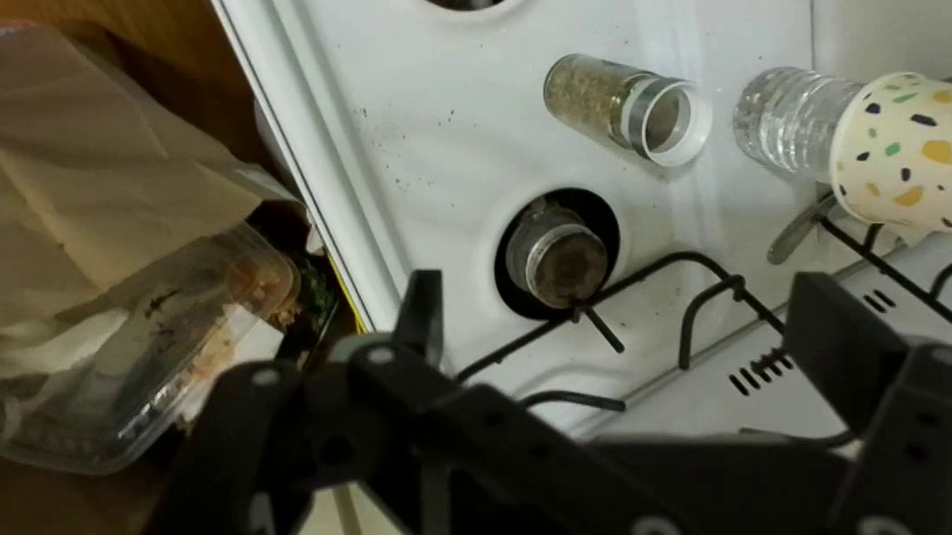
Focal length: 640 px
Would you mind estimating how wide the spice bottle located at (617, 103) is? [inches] 1.7 in.
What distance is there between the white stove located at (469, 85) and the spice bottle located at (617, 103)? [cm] 9.2 cm.
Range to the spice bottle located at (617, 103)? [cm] 34.1 cm.
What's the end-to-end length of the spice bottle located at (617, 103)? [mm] 104 mm.
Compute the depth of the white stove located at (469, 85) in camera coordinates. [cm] 38.2 cm.
